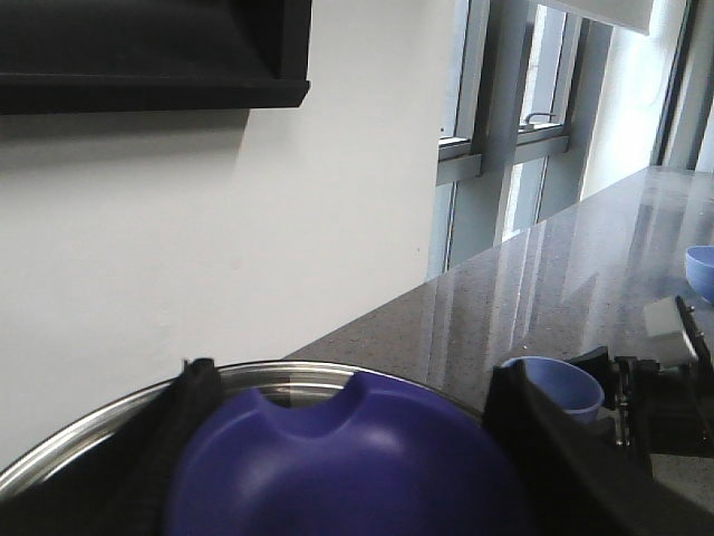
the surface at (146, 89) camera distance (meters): 0.358
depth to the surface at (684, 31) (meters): 2.014
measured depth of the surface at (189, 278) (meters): 0.510
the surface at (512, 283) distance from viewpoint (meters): 0.904
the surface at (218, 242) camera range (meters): 0.527
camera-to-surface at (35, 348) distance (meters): 0.415
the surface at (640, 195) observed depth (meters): 1.548
